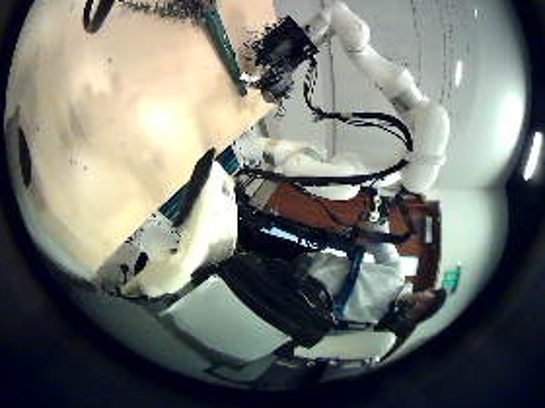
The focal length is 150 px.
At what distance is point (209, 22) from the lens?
5.41 inches

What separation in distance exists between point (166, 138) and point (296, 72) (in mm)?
1103

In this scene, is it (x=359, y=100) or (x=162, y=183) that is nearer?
(x=162, y=183)

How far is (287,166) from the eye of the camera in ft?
1.25

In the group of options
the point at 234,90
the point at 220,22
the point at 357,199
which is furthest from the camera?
the point at 357,199

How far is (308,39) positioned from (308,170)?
32.5 cm

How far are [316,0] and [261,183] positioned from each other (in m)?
2.02

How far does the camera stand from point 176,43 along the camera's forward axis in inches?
5.82

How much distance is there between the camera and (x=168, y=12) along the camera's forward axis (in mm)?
74

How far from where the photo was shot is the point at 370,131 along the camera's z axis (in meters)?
0.98

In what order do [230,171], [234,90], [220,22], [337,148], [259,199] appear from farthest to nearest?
[259,199]
[337,148]
[230,171]
[234,90]
[220,22]

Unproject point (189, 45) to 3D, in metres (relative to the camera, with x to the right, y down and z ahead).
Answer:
(-0.212, -0.332, 0.171)

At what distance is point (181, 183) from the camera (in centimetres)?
36.5

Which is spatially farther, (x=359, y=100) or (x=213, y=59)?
(x=359, y=100)

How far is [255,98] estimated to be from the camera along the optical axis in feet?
1.42

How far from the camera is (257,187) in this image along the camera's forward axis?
6.488 ft

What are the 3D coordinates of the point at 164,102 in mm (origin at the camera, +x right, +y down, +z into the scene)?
(-245, -186, 221)

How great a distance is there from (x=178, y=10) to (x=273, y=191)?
6.117ft

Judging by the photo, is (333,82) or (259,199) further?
(259,199)

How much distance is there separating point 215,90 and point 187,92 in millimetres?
86

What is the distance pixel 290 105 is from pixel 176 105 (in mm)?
1162

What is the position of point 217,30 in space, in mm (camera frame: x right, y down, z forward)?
(-147, -380, 160)

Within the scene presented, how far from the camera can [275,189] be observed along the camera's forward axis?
1931 millimetres
